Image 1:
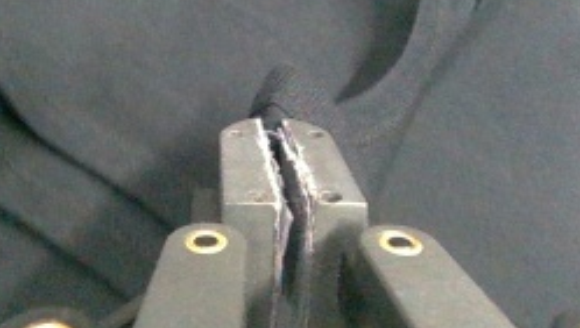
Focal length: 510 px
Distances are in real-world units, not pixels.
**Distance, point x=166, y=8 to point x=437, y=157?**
Roughly 11.3 centimeters in a straight line.

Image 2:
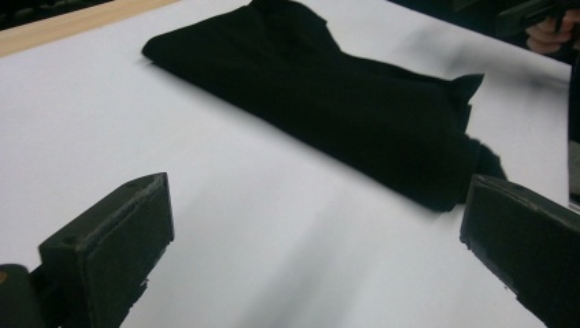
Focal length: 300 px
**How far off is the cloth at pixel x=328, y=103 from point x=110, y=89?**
I'd say 20.7 centimeters.

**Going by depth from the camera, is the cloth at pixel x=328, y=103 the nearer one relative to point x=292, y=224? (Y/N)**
N.

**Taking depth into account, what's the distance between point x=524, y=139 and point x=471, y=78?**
8.4 centimeters or so.

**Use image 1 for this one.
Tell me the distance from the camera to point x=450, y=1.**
Around 21.3 centimeters.

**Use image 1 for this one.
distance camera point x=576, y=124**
About 21.5 centimeters.

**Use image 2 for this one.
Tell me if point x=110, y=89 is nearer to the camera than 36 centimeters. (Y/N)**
Y.

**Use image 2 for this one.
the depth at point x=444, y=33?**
The depth is 45.9 centimeters.

